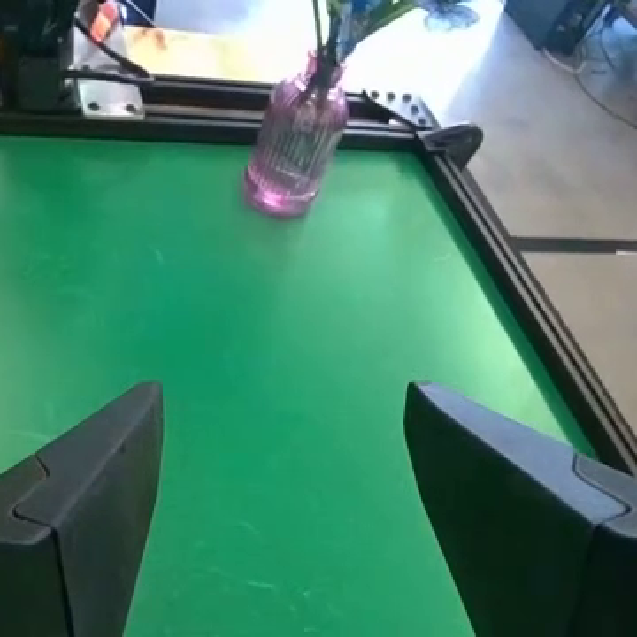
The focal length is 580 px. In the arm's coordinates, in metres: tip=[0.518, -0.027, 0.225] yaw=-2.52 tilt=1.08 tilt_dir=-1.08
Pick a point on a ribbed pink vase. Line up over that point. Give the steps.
Ribbed pink vase: pixel (305, 117)
Spot straight below the gripper: below the picture
Gap right in the picture ≈ 0.060 m
Gap up in the picture ≈ 0.317 m
Picture right, in the arm's axes = (cos(yaw), sin(yaw)) = (cos(-2.52), sin(-2.52)) = (-0.813, -0.582)
Picture up, in the arm's axes = (-sin(yaw), cos(yaw)) = (0.582, -0.813)
Move = gap right × picture right + gap up × picture up = 0.060 × (-0.813, -0.582) + 0.317 × (0.582, -0.813) = (0.136, -0.293) m
New position = tip + move = (0.518, -0.027) + (0.136, -0.293) = (0.654, -0.320) m
Distance to move = √(0.136² + (-0.293)²) = 0.323 m
Lined up to begin with (within 0.02 m)? 0.323 ≥ 0.02, so no
